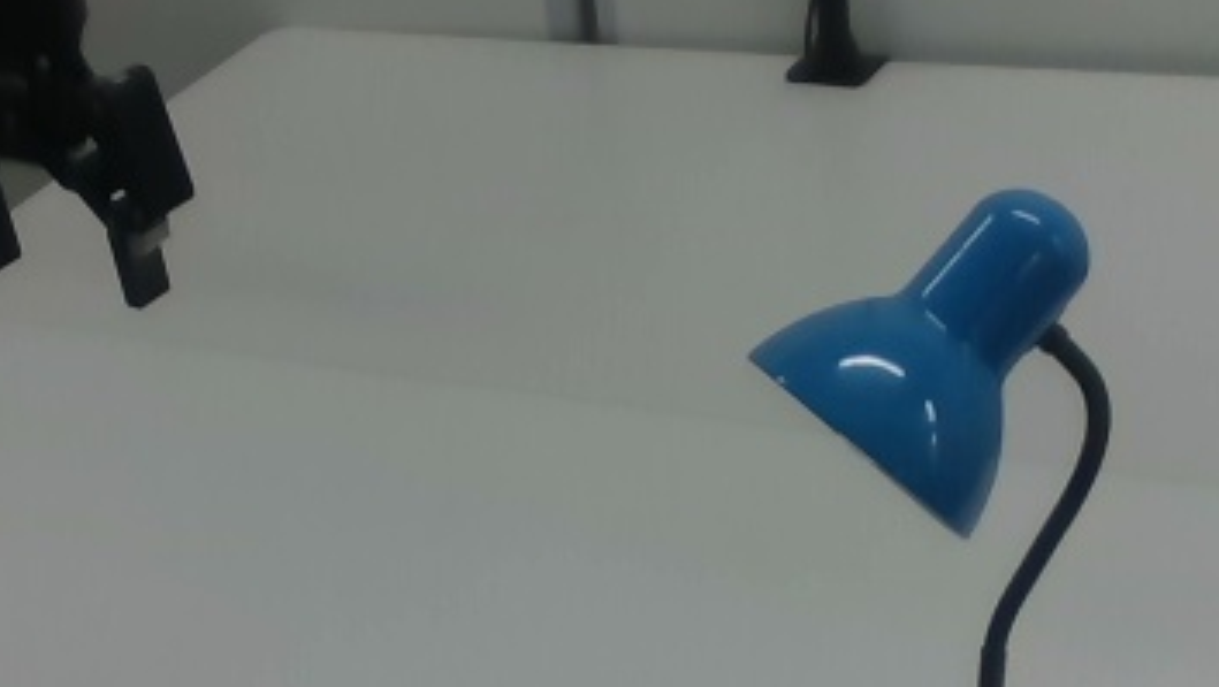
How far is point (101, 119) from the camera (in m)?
0.84
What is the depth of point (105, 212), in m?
0.87
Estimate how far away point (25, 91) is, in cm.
85.6
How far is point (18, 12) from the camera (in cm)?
82.5
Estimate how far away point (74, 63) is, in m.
0.85
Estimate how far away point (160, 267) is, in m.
0.89
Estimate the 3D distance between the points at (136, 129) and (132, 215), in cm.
3.5
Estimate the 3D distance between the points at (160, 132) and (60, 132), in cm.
4.3
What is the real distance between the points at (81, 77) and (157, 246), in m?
0.08
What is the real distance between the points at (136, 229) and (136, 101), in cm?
5.7
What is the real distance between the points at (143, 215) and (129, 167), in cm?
2.1
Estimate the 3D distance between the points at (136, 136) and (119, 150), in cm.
0.9
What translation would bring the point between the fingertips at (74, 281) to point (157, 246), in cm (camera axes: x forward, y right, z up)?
-4.1, 4.4, 1.0
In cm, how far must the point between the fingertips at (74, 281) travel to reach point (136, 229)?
6.9
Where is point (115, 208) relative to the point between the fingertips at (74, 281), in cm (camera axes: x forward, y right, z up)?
-6.2, 3.1, 2.3
